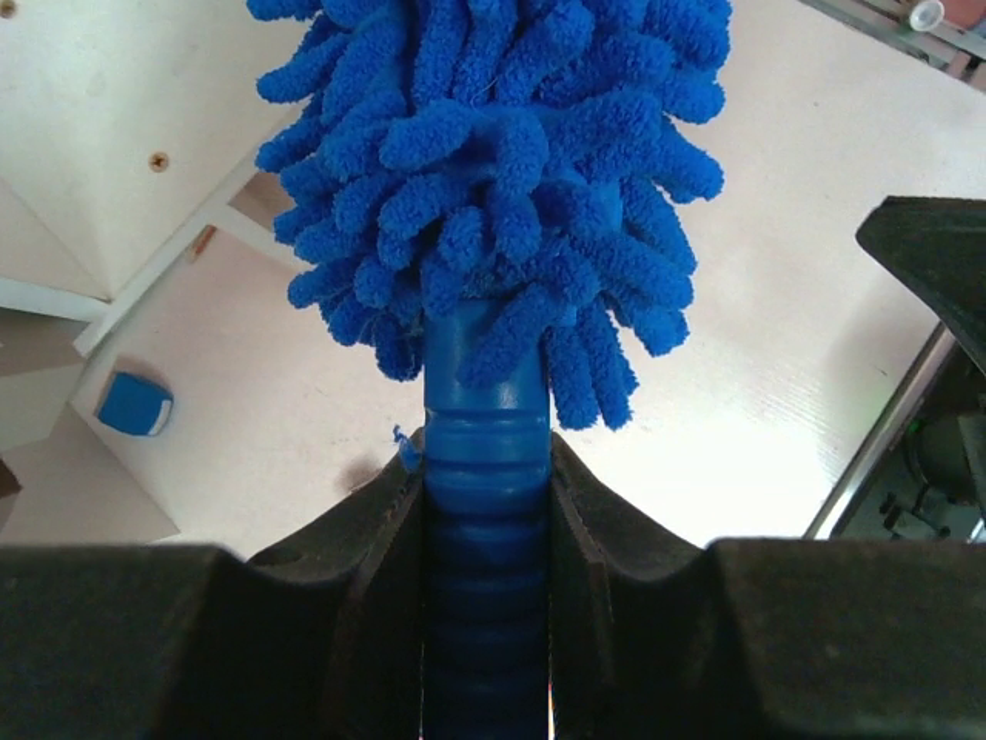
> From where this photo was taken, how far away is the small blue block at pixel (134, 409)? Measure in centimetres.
about 47.1 cm
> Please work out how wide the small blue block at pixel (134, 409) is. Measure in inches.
about 2.0 in
